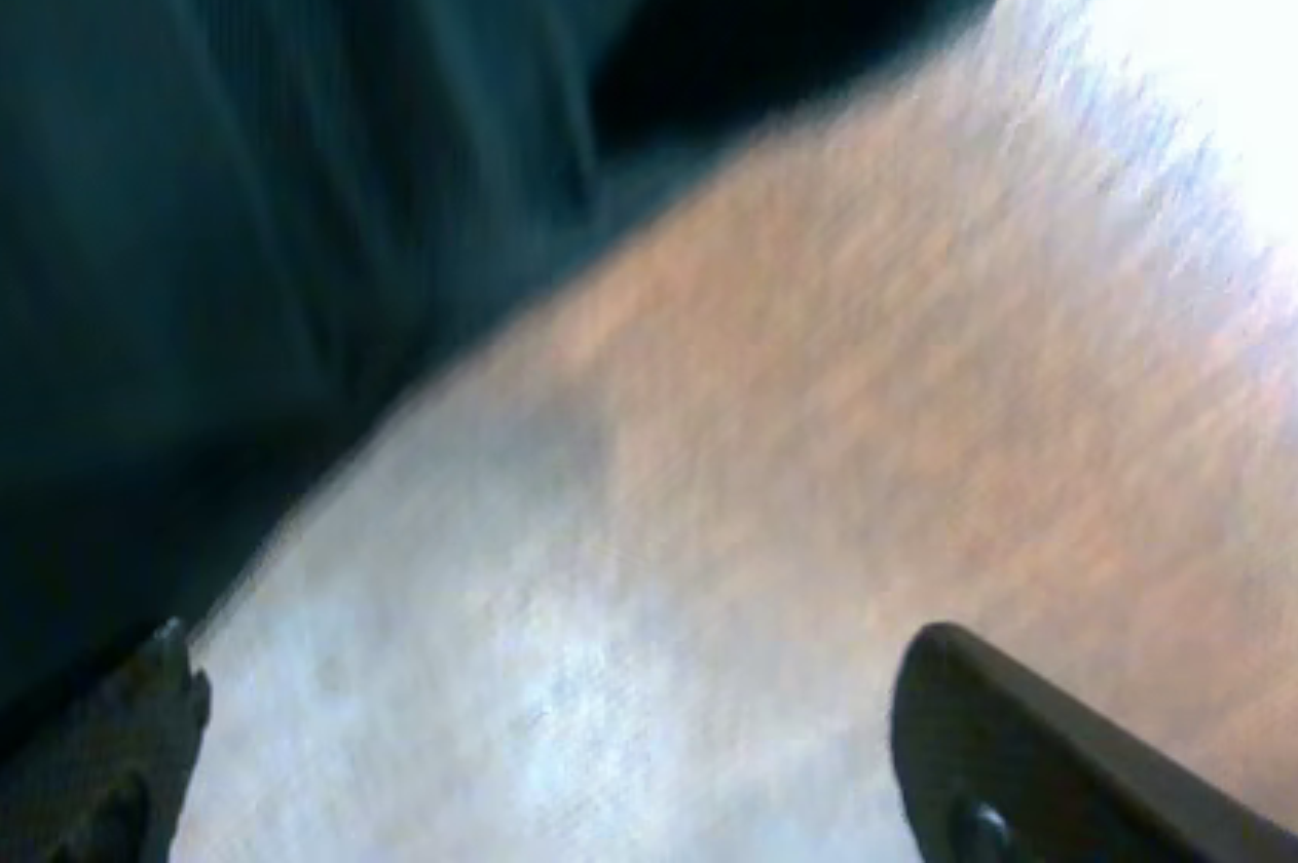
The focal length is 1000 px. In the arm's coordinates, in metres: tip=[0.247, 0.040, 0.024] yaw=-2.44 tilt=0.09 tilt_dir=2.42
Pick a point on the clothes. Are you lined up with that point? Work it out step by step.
Clothes: pixel (29, 124)
Going straight down, the gripper lands at: (540, 438)
Gap right in the image ≈ -0.055 m
Gap up in the image ≈ 0.041 m
Image right, in the arm's axes = (cos(yaw), sin(yaw)) = (cos(-2.44), sin(-2.44)) = (-0.764, -0.645)
Image up, in the arm's axes = (-sin(yaw), cos(yaw)) = (0.645, -0.764)
Move = gap right × image right + gap up × image up = -0.055 × (-0.764, -0.645) + 0.041 × (0.645, -0.764) = (0.068, 0.004) m
Target = tip + move = (0.247, 0.040) + (0.068, 0.004) = (0.315, 0.044) m
Length of the move = √(0.068² + 0.004²) = 0.068 m
Lined up (within 0.02 m)? 0.068 ≥ 0.02, so no
